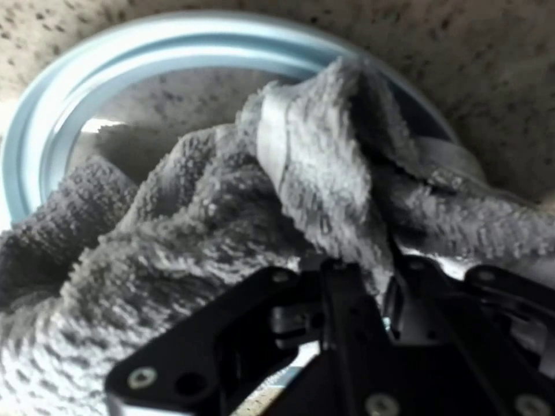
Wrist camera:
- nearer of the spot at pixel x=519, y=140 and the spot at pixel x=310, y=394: the spot at pixel x=310, y=394
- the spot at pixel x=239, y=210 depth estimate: 14.3 centimetres
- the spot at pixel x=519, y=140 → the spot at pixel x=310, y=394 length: 11.4 centimetres
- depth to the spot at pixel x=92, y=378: 13.4 centimetres
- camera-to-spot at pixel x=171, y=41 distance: 13.3 centimetres
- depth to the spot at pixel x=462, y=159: 13.8 centimetres
